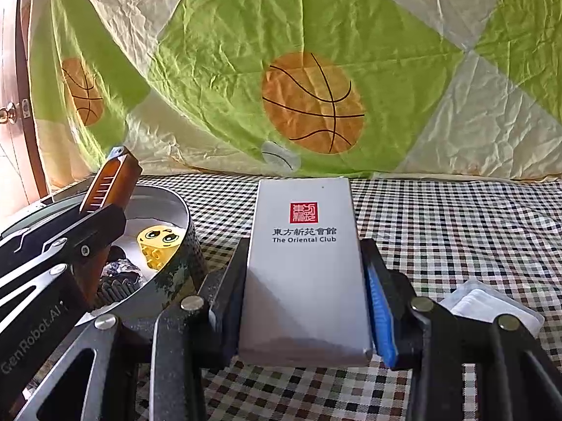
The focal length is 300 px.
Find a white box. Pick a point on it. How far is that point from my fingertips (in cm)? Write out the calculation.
Where the fingertips would meet: pixel (307, 251), depth ~ 12.9 cm
White box: pixel (305, 313), depth ~ 8.7 cm
Forward = object depth - fingertip depth = 8.7 - 12.9 = -4.2 cm
Right of the fingertips ~ -0.1 cm
Down from the fingertips ~ 1.0 cm
Distance = sqrt(forward**2 + right**2 + down**2) = sqrt((-4.2)**2 + (-0.1)**2 + 1.0**2) = 4.3 cm
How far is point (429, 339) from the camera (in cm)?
6.2
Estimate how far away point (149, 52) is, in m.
0.466
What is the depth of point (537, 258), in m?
0.241
